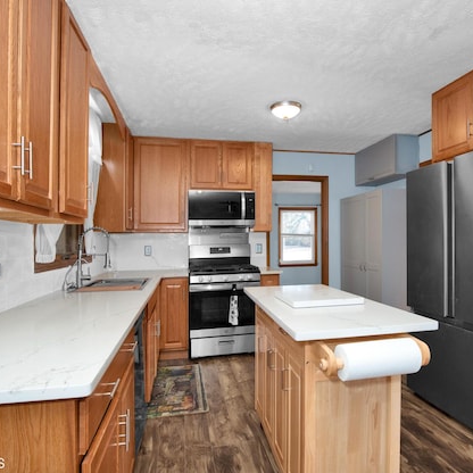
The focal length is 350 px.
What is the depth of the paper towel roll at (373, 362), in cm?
130.7
